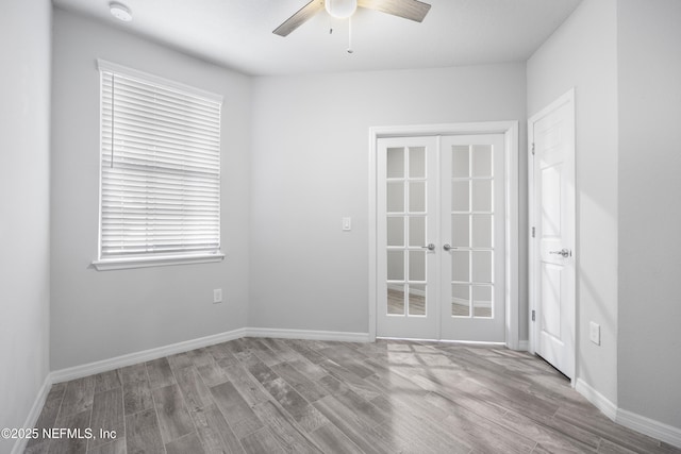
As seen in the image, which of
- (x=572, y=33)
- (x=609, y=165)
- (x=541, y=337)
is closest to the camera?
(x=609, y=165)

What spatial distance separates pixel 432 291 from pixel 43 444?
9.26 ft

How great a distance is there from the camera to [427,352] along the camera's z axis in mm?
2590

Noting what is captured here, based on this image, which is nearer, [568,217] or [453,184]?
[568,217]

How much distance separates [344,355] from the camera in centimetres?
253

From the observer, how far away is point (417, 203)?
288 centimetres

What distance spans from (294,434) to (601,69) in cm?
280

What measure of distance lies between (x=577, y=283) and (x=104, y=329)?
137 inches

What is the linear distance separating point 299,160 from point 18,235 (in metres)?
2.05

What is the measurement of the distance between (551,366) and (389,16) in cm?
297

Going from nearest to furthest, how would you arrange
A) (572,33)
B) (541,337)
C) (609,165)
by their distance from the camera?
(609,165), (572,33), (541,337)

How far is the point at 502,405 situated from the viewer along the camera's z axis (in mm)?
1806

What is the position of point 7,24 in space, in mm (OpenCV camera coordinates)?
(-1503, -914, 1314)

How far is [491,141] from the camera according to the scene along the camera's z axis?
2.77m

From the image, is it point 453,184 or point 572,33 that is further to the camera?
point 453,184

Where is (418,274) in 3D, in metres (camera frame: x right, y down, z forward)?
(0.78, 0.48, 2.89)

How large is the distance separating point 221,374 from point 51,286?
1339mm

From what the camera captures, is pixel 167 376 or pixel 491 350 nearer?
pixel 167 376

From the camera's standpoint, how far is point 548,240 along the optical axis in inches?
93.4

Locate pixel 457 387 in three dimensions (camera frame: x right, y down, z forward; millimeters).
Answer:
(809, 1115, 2018)

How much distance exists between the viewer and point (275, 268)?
9.80 feet

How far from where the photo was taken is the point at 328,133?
2910 millimetres

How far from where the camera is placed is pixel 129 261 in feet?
7.62
